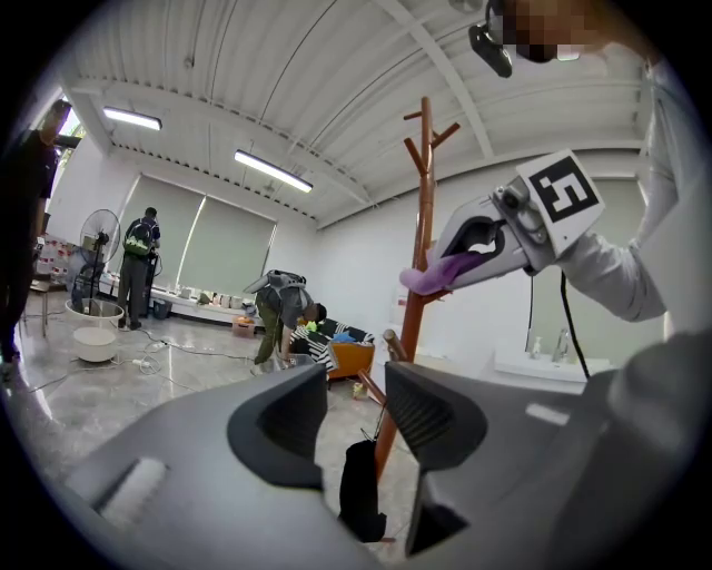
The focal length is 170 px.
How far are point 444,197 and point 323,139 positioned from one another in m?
1.64

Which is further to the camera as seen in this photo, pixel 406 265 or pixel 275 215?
pixel 275 215

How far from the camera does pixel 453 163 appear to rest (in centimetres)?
152.8

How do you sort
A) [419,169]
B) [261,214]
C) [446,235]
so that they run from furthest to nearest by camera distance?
1. [261,214]
2. [419,169]
3. [446,235]

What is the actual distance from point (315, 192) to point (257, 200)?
1376mm

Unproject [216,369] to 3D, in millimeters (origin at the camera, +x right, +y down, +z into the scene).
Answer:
(-1496, 890, 1321)

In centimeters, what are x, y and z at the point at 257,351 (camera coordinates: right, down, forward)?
(-151.3, 99.8, 216.3)

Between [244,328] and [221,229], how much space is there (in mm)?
2027

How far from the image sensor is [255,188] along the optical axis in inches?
109.18

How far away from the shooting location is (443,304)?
157.7cm

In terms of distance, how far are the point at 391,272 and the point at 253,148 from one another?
266.7 cm

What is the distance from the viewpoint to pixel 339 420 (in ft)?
3.77

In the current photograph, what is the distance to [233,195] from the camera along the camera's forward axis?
2.68 meters

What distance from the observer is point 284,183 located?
2580mm

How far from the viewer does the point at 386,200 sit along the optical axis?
2.51 m

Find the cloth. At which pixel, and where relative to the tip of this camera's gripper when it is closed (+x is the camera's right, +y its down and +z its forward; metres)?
(442, 272), offset (0.082, -0.066, 0.062)

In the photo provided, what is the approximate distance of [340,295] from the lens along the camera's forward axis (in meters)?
2.81

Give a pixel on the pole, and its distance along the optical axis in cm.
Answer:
(423,200), 31.7 cm

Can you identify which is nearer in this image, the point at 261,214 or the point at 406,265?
the point at 406,265
